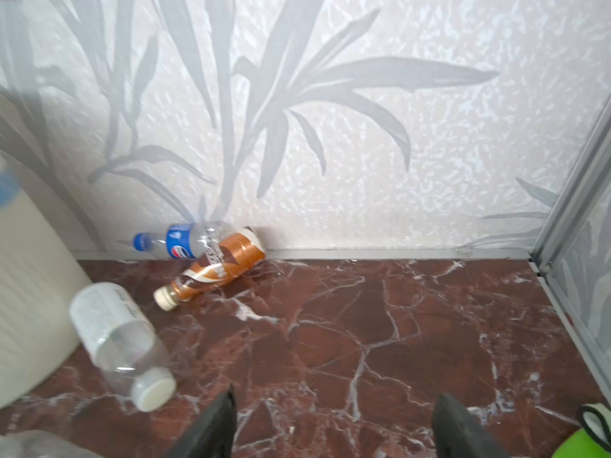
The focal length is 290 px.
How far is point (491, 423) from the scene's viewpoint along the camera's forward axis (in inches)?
11.00

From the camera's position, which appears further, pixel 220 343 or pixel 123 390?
pixel 220 343

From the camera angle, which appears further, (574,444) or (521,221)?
(521,221)

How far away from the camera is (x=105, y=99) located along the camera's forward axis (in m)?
0.42

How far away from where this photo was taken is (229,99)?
39.9 cm

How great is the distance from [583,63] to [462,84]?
0.13 m

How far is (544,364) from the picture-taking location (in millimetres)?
312

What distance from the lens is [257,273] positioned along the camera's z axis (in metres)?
0.48

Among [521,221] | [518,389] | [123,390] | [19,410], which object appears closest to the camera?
[518,389]

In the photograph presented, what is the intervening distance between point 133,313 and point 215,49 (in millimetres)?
322

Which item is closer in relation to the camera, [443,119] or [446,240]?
[443,119]

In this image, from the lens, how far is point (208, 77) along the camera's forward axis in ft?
1.27

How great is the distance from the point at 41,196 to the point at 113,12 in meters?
0.35

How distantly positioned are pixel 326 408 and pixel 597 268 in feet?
1.35

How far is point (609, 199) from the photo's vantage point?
347 mm

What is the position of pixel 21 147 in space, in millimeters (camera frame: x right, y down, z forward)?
(-430, -116, 487)

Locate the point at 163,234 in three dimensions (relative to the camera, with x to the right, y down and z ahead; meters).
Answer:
(-0.244, 0.011, 0.528)

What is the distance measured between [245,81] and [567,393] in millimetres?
512

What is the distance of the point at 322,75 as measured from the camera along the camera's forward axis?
363mm

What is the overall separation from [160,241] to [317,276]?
0.27 m

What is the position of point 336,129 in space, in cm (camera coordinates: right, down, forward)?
(4.5, -12.7, 40.1)

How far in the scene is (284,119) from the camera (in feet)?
1.32

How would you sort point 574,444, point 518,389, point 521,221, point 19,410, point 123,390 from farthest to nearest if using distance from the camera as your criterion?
1. point 521,221
2. point 19,410
3. point 123,390
4. point 518,389
5. point 574,444
